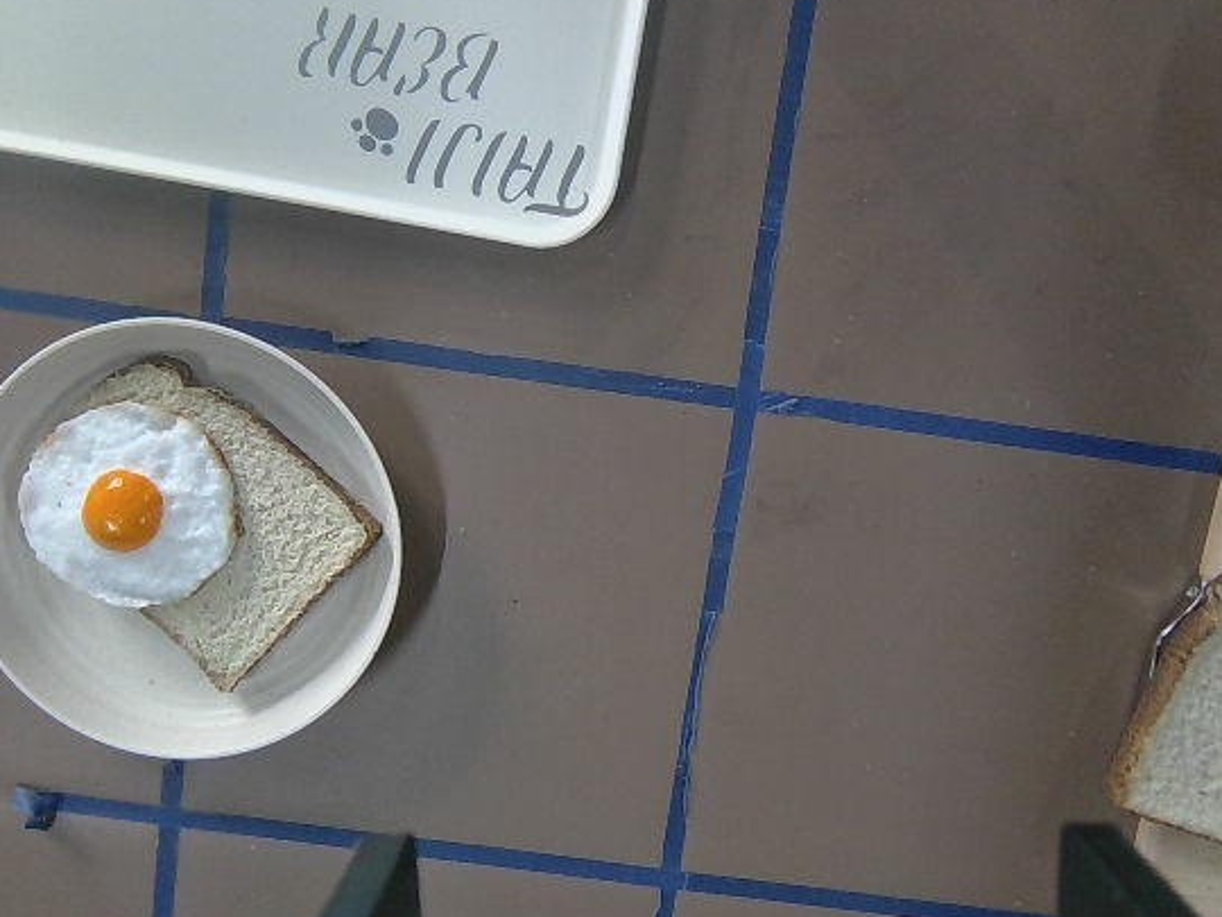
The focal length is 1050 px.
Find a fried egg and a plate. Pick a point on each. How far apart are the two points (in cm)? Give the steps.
Fried egg: at (130, 512), depth ~ 45.1 cm
Plate: at (98, 666), depth ~ 48.9 cm
Offset across the image ~ 8.0 cm
Depth offset = 48.9 - 45.1 = 3.8 cm
Total distance = sqrt(offset across the image**2 + depth offset**2) = sqrt(8.0**2 + 3.8**2) = 8.9 cm
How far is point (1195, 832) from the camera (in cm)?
48.7
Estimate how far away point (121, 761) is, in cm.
50.6
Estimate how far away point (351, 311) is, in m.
0.47
